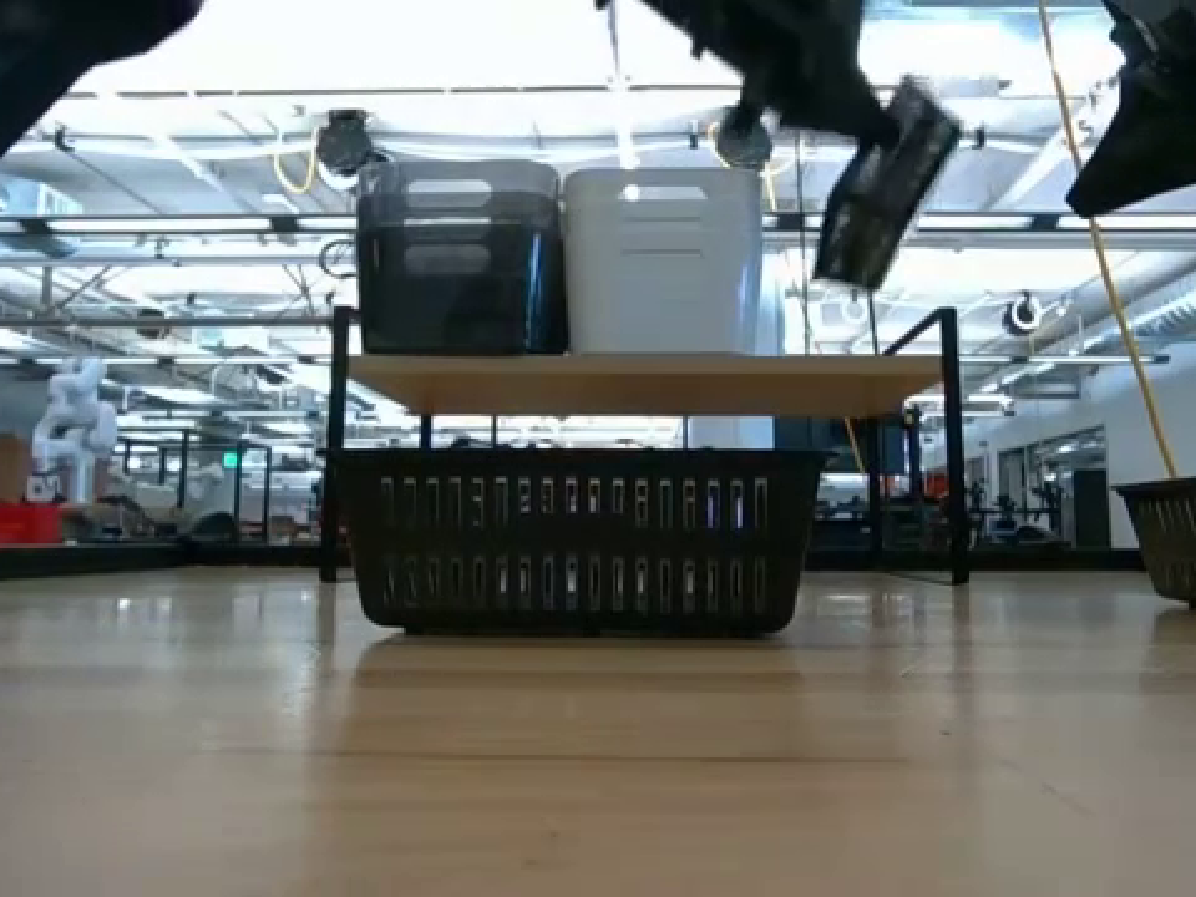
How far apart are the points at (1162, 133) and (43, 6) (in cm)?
59.1
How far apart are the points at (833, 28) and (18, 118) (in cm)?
42.9
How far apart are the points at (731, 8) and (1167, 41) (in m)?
0.235
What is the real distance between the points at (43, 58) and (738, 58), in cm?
37.8
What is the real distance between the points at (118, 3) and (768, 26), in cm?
35.5
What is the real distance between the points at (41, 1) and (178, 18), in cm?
7.2
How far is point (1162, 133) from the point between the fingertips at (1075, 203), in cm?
6.1
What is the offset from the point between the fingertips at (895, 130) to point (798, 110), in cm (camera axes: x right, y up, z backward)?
-6.6, 1.0, 0.7
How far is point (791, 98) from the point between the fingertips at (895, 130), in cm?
7.3
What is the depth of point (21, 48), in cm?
39.9
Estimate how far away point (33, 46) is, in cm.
40.2
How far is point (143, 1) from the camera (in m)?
0.433
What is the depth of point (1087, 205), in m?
0.507
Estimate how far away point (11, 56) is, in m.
0.397
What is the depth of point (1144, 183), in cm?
48.7
